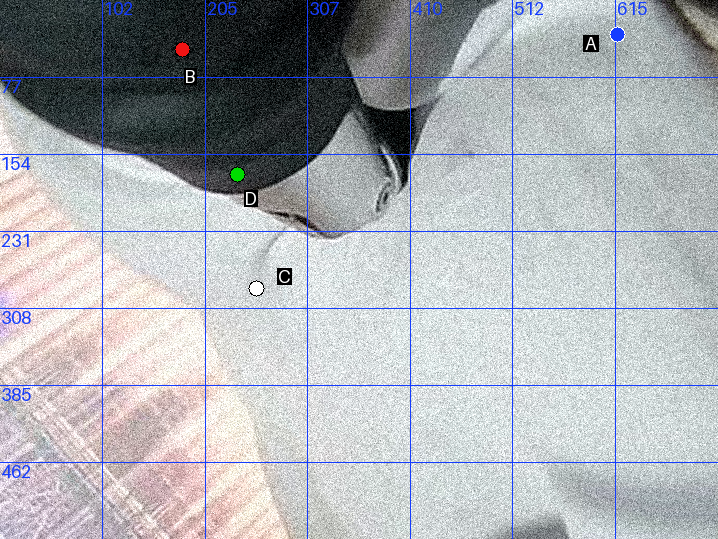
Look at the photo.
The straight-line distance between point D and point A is 5 centimetres.
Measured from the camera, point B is 7 centimetres away.
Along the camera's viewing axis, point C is 13 centimetres out.
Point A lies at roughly 8 centimetres from the camera.
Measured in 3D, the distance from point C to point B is 7 centimetres.
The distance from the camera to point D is 8 centimetres.
